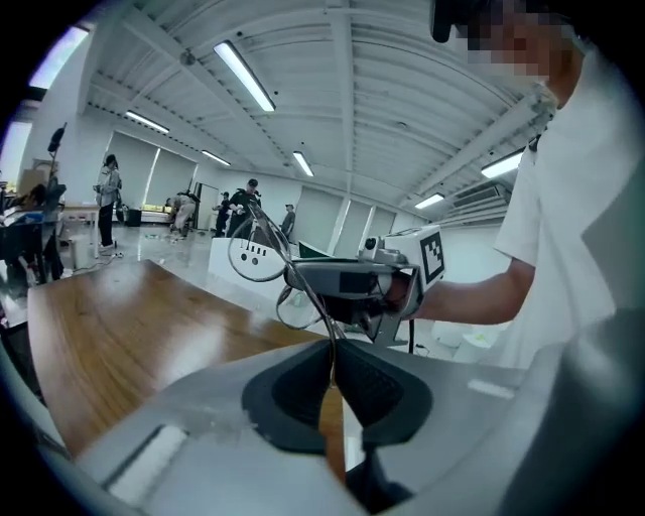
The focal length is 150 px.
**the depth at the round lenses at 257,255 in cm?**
The camera sees the round lenses at 257,255 at a depth of 204 cm.

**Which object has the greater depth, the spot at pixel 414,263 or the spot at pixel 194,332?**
Comparing the spot at pixel 194,332 and the spot at pixel 414,263, the more distant object is the spot at pixel 194,332.

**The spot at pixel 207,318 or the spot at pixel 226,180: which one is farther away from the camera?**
Comparing the spot at pixel 207,318 with the spot at pixel 226,180, the object at greater depth is the spot at pixel 226,180.

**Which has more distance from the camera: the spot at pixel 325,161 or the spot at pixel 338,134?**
Ranking the spot at pixel 338,134 and the spot at pixel 325,161 by depth, the farther comes out as the spot at pixel 325,161.

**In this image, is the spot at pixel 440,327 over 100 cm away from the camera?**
yes

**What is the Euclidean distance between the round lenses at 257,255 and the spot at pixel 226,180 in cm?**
The distance separating the round lenses at 257,255 and the spot at pixel 226,180 is roughly 424 cm.

